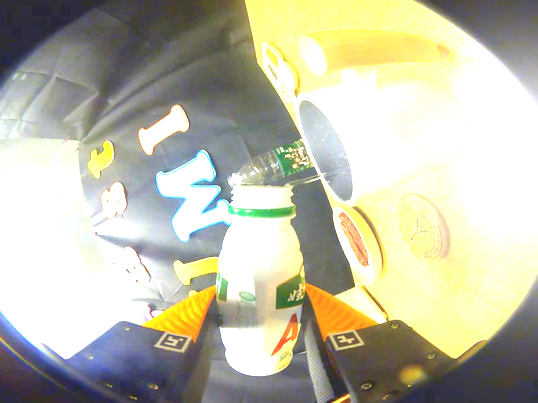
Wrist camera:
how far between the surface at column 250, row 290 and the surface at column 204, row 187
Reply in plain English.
28.3 inches
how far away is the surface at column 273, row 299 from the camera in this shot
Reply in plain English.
Estimated at 3.7 inches.
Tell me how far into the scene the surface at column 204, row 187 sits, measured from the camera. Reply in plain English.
Somewhere near 29.9 inches.
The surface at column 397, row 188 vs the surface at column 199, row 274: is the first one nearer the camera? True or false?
true
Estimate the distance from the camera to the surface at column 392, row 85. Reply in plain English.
It's about 3.0 inches away.
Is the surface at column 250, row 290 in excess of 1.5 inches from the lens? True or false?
true
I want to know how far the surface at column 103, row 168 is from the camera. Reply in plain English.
Depth: 30.9 inches.
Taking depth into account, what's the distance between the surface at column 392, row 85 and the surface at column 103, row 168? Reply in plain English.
I'd say 46.5 inches.
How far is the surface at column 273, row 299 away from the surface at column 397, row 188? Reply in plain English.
~7.5 inches
